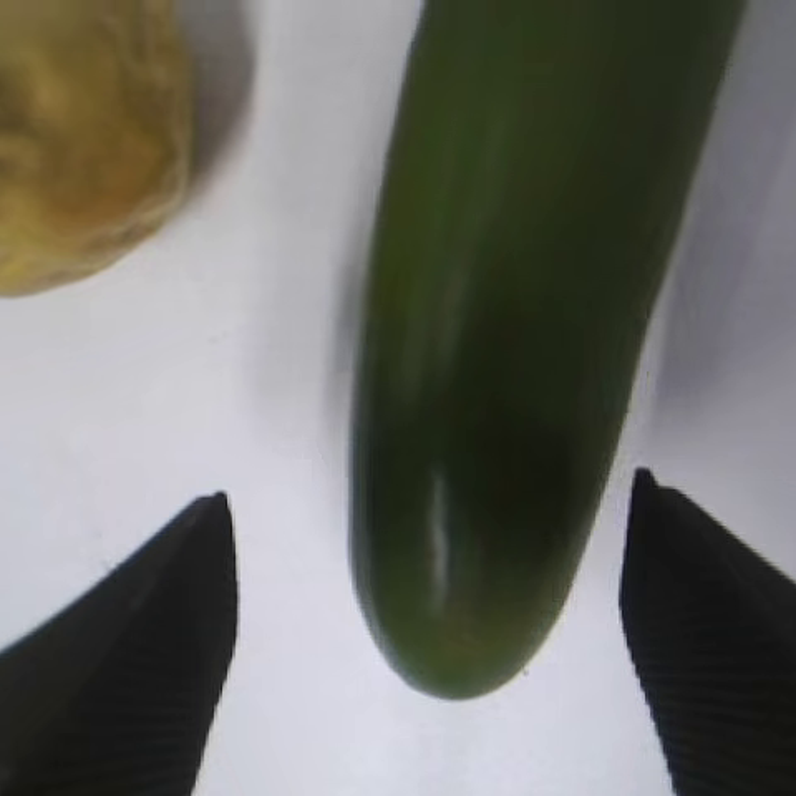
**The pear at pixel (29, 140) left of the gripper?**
Yes.

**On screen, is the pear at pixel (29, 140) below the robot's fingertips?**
No.

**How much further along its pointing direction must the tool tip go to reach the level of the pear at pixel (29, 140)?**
0.017 m.

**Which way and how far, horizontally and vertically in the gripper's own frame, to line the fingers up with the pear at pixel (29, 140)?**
0.054 m to the left, 0.055 m up.

